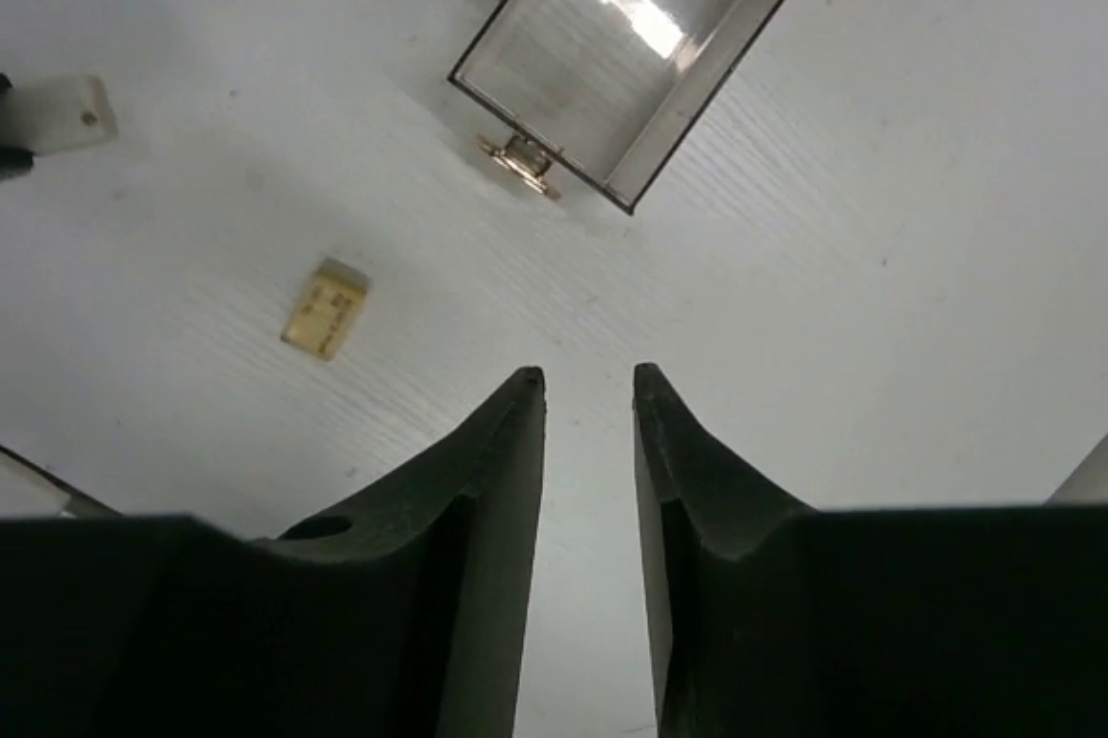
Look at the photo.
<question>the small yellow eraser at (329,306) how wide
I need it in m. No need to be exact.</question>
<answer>0.02 metres.</answer>
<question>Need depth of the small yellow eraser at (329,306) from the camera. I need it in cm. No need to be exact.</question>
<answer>31 centimetres.</answer>
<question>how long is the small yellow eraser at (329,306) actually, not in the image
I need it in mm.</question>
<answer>38 millimetres.</answer>
